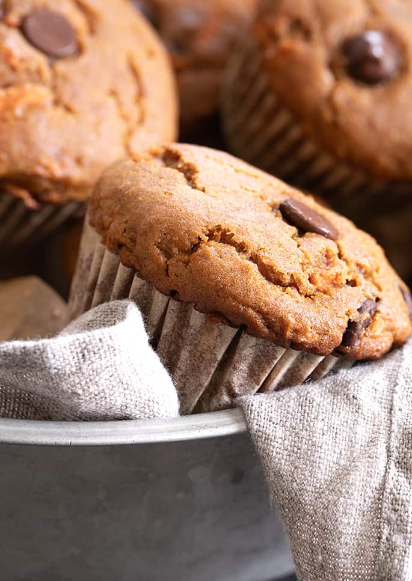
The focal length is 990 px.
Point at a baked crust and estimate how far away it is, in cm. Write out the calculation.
Location: (246, 252)
Endpoints: (100, 180), (410, 329)
Apparent span = √((410 - 100)² + (329 - 180)²) = 344 px
Real span ≈ 7.5 cm
Depth = focal length × real span / apparent span = 990 × 7.5 / 344 = 21.6 cm
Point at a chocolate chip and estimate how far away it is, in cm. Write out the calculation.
Location: (307, 219)
Endpoints: (281, 203), (338, 236)
Apparent span = √((338 - 281)² + (236 - 203)²) = 66 px
Real span ≈ 1.5 cm
Depth = focal length × real span / apparent span = 990 × 1.5 / 66 = 22.5 cm
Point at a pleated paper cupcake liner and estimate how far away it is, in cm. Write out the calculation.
Location: (193, 337)
Endpoints: (76, 272), (319, 378)
Apparent span = √((319 - 76)² + (378 - 272)²) = 265 px
Real span ≈ 5.9 cm
Depth = focal length × real span / apparent span = 990 × 5.9 / 265 = 22.0 cm
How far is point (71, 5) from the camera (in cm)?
29.5
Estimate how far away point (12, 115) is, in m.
0.269
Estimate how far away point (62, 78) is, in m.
0.283
